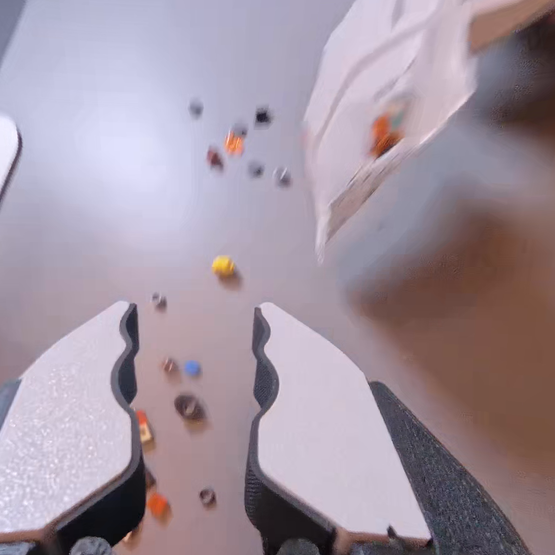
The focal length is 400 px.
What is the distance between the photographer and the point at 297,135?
26.4 cm

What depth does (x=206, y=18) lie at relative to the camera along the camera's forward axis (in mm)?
307

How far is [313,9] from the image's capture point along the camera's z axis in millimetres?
300

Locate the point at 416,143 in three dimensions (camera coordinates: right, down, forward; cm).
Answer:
(4.1, -4.1, 14.8)

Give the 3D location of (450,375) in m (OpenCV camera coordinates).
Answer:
(0.079, 0.049, 0.207)

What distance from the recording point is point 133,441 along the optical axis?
0.07 m

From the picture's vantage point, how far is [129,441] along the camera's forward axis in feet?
0.23

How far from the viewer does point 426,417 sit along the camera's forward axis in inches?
7.86

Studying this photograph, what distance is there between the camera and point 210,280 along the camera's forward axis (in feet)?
0.76

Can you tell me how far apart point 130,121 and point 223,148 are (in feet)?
0.24

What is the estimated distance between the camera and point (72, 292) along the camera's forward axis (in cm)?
23.2

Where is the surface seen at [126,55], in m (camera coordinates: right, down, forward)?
(-0.113, -0.159, 0.302)

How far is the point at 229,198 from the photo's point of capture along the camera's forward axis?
0.824 feet

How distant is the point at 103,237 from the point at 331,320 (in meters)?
0.15
